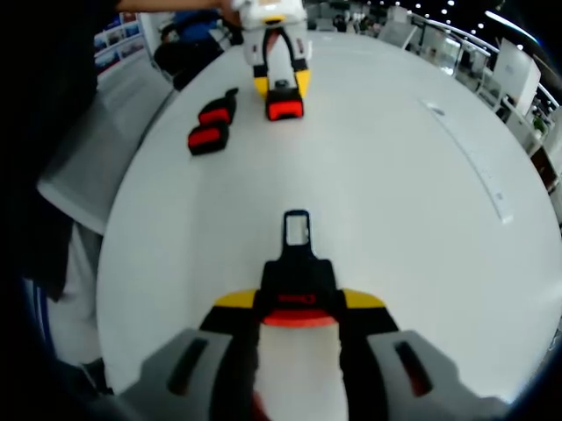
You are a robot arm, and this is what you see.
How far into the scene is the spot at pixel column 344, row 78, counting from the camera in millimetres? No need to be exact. 320mm.
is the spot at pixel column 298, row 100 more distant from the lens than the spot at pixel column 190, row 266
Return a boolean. True
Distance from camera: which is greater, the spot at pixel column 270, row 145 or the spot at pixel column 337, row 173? The spot at pixel column 270, row 145.
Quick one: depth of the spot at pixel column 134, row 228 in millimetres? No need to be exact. 172mm.
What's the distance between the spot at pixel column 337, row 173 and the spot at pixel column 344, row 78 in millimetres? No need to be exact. 299mm.
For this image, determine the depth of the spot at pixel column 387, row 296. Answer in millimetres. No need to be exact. 123mm.
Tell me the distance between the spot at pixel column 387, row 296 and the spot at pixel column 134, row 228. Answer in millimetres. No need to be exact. 281mm.
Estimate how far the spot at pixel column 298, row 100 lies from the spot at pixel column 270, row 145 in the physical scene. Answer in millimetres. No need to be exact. 73mm.
